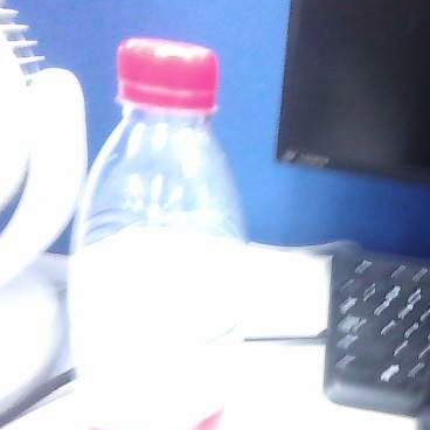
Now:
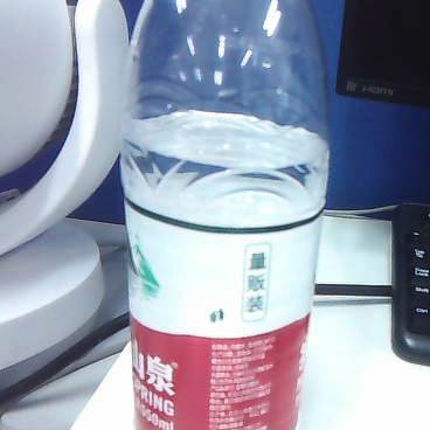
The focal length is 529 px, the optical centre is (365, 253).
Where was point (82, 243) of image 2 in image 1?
[40, 291]
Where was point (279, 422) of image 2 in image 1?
out of view
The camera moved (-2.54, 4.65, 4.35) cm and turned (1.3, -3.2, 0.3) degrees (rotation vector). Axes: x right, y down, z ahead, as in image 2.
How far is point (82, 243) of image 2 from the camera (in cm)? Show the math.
Match in image 1: (40, 291)
Lens distortion: small
Without the rotation = (40, 291) rotated by (-1.3, 3.2, -0.3) degrees = (79, 303)
Disparity in y = 303 - 243 = 60 px
Pixels from centre = 303 - 253 = 50 px
Depth = (focal length × move down - pixels from centre × move ahead) / disparity = (529 × 4.65 - 50 × 4.35) / 60 = (2459.85 - 217.5) / 60 = 2242.35 / 60 = 37.4 cm
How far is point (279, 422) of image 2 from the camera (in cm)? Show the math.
Match in image 1: out of view, so can't triangulate
Depth by eye ≈ 18.6 cm
